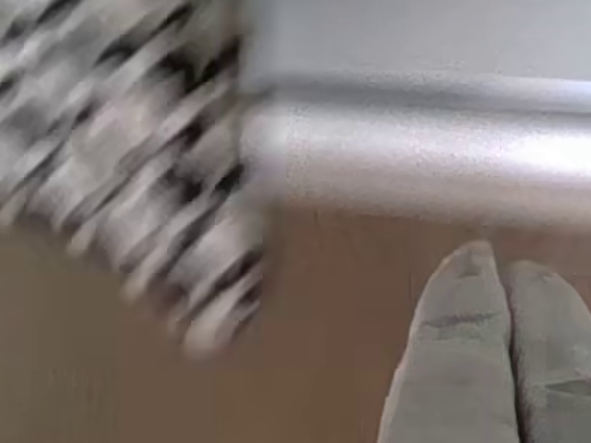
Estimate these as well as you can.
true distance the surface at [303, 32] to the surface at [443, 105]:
1.7 inches
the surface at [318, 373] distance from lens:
14.8 inches
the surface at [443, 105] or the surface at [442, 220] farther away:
The surface at [442, 220]
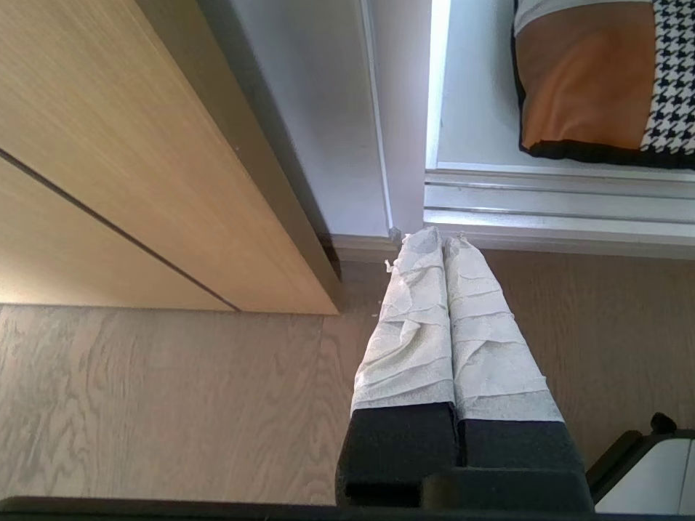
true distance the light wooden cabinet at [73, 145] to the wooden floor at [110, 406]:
20.5 inches
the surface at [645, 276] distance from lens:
27.2 inches
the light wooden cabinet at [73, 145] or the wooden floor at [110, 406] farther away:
The wooden floor
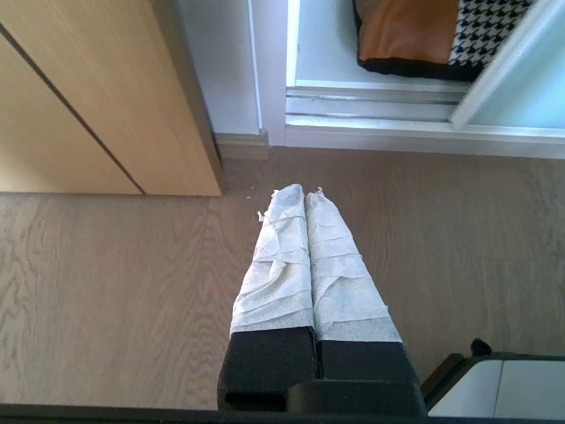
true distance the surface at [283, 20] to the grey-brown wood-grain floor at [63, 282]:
22.8 inches
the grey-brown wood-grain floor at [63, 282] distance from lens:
26.8 inches
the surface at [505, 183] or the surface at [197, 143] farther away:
The surface at [505, 183]
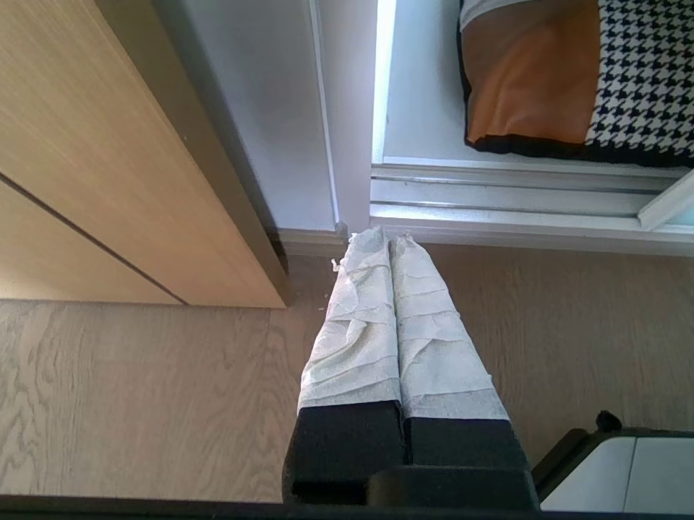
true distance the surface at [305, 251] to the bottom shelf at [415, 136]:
9.8 inches
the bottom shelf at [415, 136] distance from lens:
29.1 inches
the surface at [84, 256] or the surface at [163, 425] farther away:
The surface at [163, 425]
